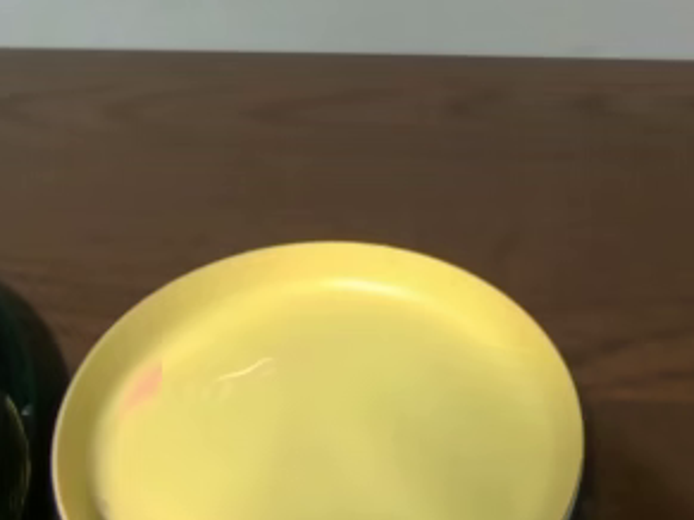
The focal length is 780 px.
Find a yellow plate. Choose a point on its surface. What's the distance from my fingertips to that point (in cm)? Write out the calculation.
Where the fingertips would meet: at (382, 443), depth ~ 9.5 cm
Yellow plate: at (320, 440), depth ~ 29.5 cm
Ahead = object depth - fingertip depth = 29.5 - 9.5 = 20.0 cm
Right of the fingertips ~ -2.4 cm
Down from the fingertips ~ 7.2 cm
Total distance = sqrt(ahead**2 + right**2 + down**2) = sqrt(20.0**2 + (-2.4)**2 + 7.2**2) = 21.4 cm
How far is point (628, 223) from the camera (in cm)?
42.9
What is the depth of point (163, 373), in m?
0.318
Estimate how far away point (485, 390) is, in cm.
31.3
